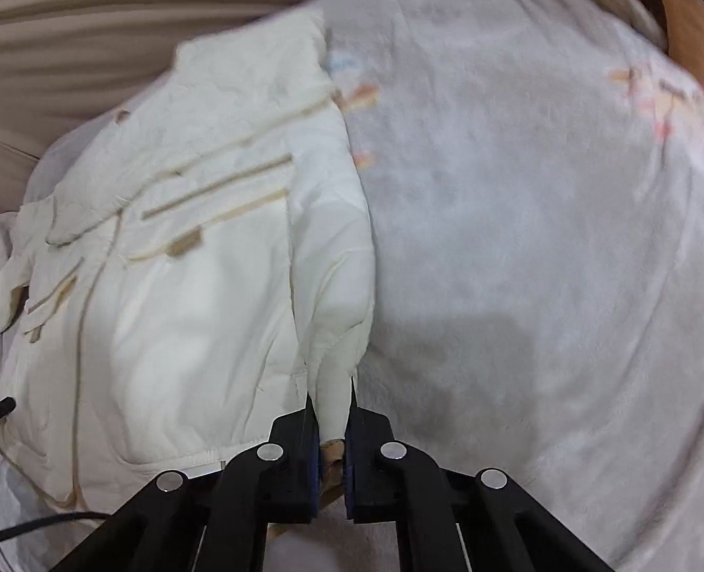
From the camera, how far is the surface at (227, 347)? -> The depth is 0.147 meters.
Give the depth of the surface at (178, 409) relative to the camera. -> Depth: 0.139 meters.
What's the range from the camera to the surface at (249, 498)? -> About 0.057 meters.
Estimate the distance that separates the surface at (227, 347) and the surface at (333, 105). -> Estimated: 0.210 meters.
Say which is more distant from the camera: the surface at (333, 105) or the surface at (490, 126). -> It would be the surface at (333, 105).
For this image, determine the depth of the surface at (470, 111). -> Estimated at 0.216 meters.
